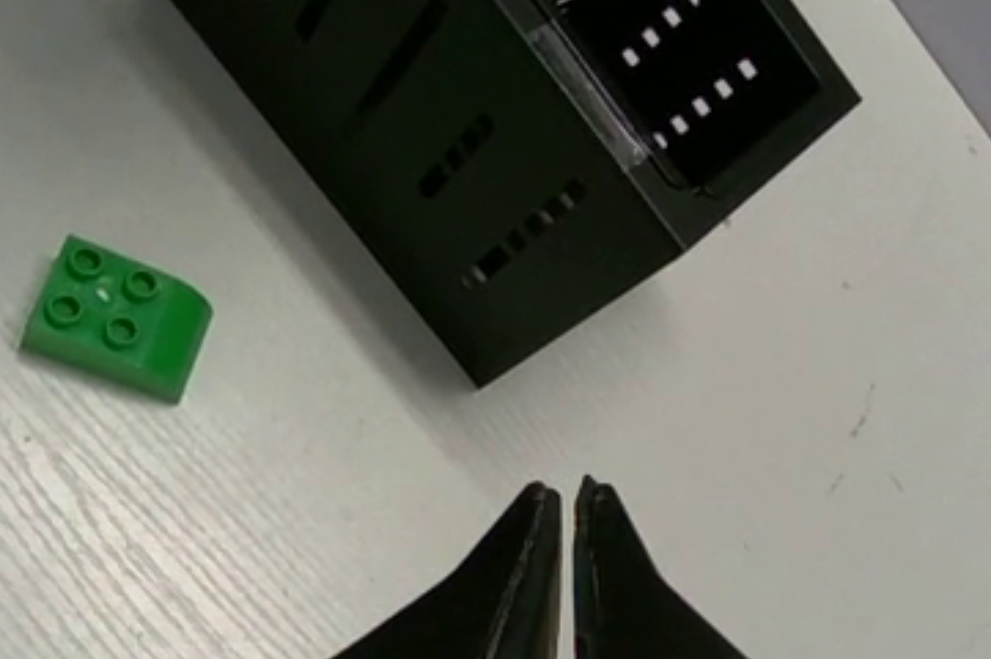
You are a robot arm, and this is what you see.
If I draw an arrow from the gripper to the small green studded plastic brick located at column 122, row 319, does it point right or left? left
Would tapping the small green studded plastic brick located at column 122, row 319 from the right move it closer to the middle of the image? no
